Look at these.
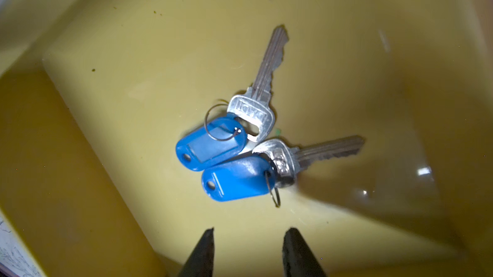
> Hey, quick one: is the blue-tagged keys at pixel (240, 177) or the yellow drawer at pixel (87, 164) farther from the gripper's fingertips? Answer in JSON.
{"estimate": "yellow drawer"}
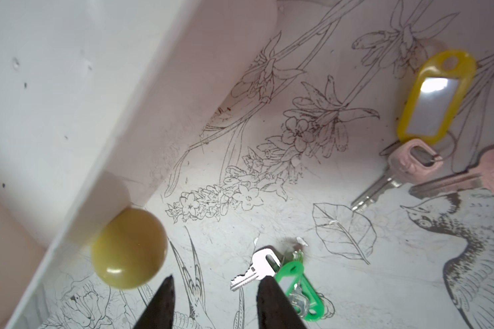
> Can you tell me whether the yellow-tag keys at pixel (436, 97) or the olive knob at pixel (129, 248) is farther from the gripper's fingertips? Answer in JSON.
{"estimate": "yellow-tag keys"}
